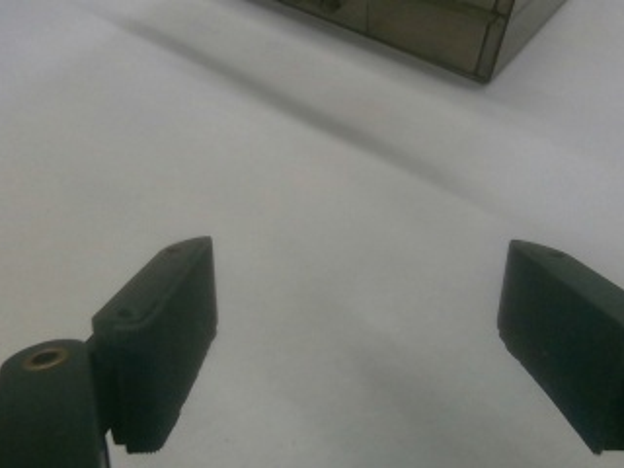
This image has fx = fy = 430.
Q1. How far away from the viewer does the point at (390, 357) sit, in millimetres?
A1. roughly 160mm

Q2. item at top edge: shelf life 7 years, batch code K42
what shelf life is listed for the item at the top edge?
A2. 7 years

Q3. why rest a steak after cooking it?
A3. Resting lets the juices settle so less runs out when you cut it.

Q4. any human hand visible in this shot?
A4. No, there's no human hand in view.

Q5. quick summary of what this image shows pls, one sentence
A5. Two dark gripper fingers are open over a mostly bare white surface, with part of a smoky see-through box at the top edge.

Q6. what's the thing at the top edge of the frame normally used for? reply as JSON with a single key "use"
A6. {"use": "holding or storing small items"}

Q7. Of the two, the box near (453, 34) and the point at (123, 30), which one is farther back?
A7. the point at (123, 30)

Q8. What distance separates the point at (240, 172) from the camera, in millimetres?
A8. roughly 215mm

